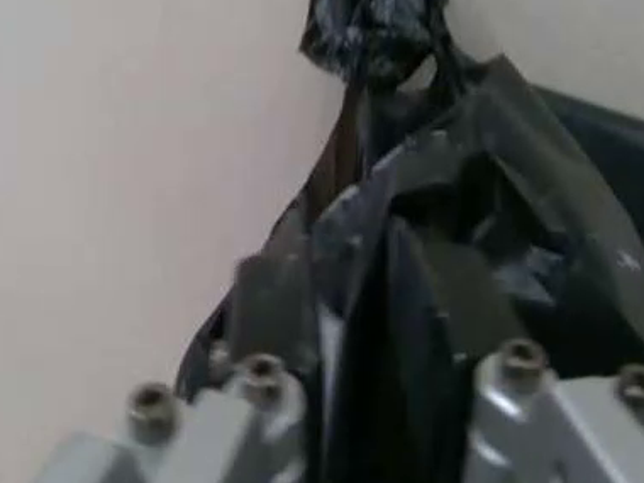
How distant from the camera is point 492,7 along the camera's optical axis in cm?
25.8

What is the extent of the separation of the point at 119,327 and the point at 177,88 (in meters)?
0.138

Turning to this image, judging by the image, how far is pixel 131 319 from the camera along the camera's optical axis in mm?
375

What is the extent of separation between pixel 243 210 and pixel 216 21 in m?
0.085

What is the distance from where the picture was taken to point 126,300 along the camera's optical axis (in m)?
0.373

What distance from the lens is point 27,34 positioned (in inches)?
14.35

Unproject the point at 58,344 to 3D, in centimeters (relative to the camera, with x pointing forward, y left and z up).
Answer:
(40.5, 20.4, -5.9)

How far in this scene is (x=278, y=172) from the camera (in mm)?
315

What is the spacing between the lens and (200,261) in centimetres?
34.5

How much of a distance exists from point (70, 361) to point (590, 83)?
367mm

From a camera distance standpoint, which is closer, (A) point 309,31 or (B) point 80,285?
(A) point 309,31

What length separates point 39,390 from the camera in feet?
1.384

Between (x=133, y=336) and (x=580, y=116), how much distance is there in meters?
0.293

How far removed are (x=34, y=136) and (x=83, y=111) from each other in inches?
1.98

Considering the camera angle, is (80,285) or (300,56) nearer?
(300,56)

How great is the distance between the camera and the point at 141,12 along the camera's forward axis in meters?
0.330

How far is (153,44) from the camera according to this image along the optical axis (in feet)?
1.086

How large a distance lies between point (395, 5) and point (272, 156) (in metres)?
0.104

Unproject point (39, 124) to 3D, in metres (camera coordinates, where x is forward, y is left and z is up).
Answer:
(0.374, 0.202, 0.063)

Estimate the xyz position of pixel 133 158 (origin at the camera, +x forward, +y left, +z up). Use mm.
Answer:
(351, 125, 41)
